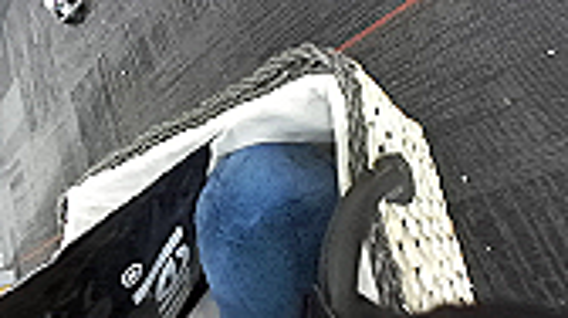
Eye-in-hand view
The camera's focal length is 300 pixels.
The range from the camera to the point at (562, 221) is 293 mm.
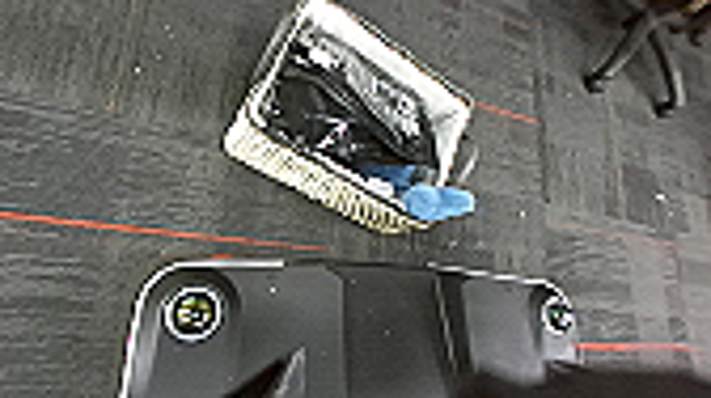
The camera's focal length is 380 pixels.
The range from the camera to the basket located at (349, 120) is 546 mm.
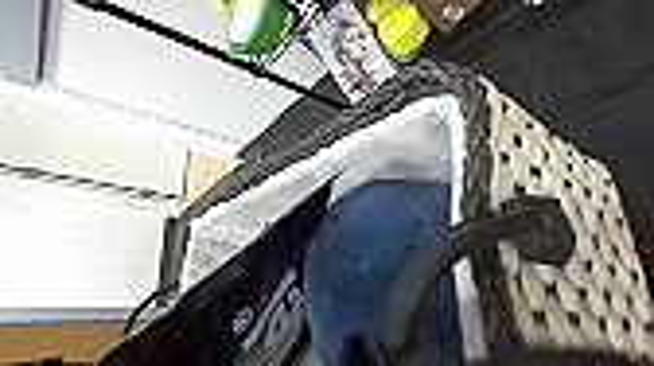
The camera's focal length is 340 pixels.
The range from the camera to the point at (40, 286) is 2278 mm.
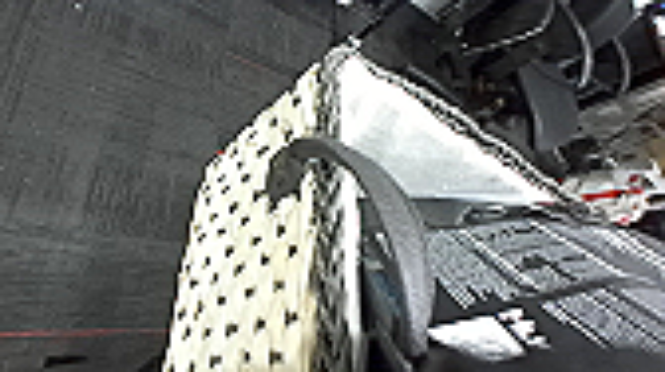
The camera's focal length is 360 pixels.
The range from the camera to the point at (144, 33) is 896 mm.
